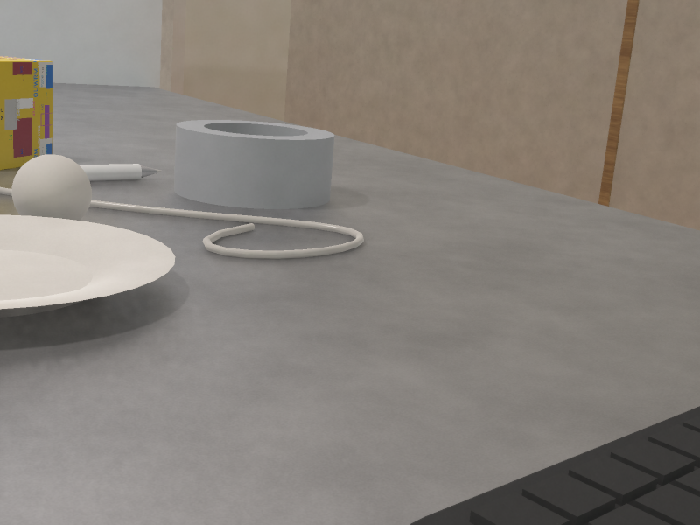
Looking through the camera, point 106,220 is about 56.0 cm away.
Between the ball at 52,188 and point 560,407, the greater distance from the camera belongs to the ball at 52,188.
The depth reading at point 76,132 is 95.8 cm.
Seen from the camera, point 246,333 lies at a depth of 37.5 cm.
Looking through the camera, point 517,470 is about 27.4 cm away.
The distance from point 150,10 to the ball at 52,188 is 122.7 cm.
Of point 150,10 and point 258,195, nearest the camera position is point 258,195.
